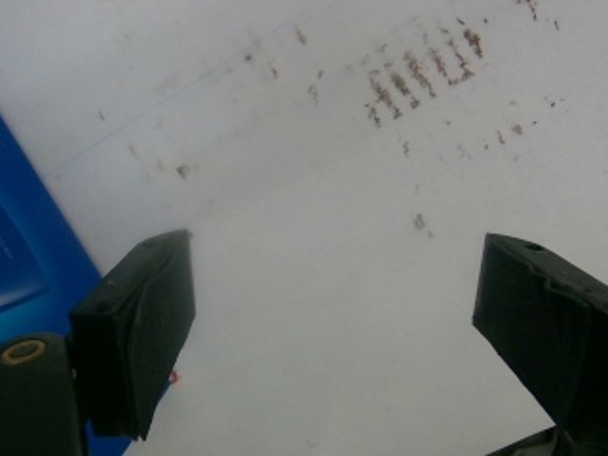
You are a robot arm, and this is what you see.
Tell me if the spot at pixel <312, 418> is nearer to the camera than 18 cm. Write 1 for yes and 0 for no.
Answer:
0
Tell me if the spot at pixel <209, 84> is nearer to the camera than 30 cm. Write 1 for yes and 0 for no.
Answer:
1
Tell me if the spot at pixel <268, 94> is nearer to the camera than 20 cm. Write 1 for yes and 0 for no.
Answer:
0
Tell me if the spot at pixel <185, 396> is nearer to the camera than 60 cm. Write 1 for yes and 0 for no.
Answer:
1
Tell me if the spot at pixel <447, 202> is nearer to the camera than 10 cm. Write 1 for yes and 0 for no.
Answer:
0
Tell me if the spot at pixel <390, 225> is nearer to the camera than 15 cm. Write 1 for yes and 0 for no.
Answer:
0
